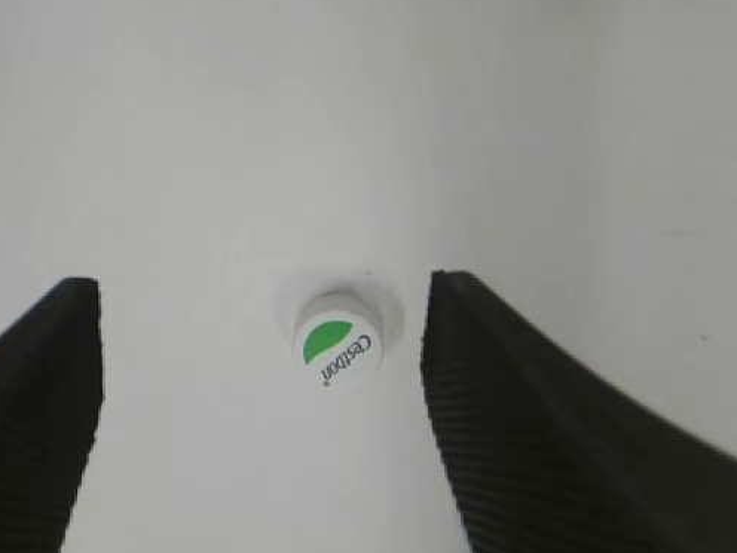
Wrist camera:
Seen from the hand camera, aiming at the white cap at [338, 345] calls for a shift down.
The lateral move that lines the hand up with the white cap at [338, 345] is 2.8cm right.
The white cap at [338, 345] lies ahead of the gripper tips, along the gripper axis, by 10.8cm.
